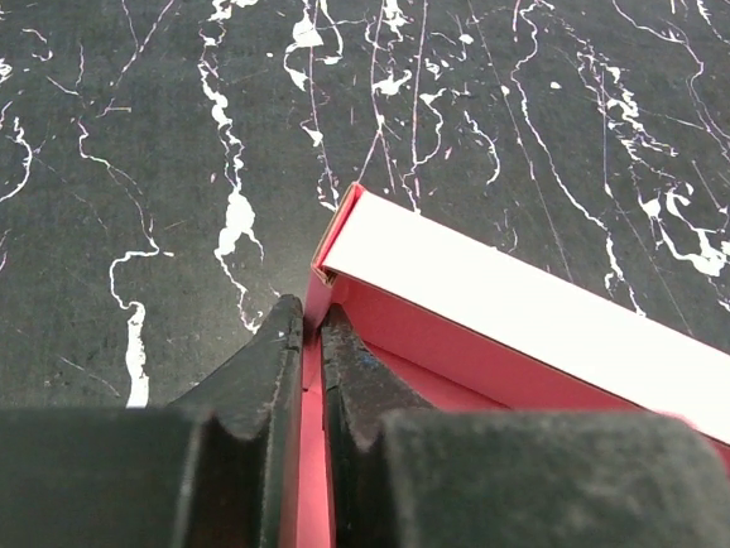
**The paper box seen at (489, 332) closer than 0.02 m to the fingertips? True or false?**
False

